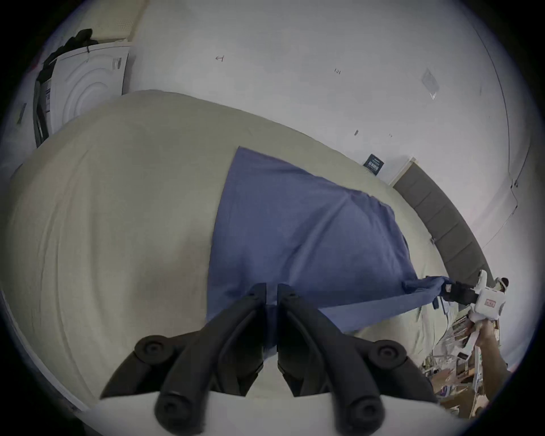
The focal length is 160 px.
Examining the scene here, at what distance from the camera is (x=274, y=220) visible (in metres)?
0.28

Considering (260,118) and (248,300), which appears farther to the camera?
(260,118)

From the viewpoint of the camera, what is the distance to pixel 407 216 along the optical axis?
0.73 m

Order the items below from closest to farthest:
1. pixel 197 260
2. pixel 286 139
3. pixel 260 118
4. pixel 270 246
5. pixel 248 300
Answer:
1. pixel 248 300
2. pixel 197 260
3. pixel 270 246
4. pixel 286 139
5. pixel 260 118

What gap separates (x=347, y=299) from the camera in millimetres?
224

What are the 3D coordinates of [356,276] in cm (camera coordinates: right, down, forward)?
(15.5, 10.7, 26.2)

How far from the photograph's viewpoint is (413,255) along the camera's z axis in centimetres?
47.2

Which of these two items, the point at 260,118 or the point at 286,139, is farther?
the point at 260,118

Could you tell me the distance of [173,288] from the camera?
147 mm

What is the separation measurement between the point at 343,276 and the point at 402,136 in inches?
52.24

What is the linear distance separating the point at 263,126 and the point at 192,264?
2.225 feet

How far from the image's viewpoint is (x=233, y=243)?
21.7cm

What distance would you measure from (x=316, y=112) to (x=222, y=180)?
2.863ft

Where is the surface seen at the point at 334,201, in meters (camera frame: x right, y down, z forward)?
(0.161, -0.046, 0.397)

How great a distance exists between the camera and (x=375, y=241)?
14.11 inches

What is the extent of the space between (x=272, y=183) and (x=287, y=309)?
292mm

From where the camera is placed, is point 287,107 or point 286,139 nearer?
point 286,139

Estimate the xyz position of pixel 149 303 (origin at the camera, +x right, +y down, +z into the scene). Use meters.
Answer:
(-0.132, 0.091, 0.123)

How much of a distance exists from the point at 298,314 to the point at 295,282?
150mm

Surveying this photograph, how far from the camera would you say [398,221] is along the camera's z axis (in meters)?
0.60

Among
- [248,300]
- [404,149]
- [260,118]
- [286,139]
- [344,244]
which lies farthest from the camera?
[404,149]

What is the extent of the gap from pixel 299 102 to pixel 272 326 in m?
1.04

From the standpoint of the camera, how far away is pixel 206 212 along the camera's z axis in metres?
0.23
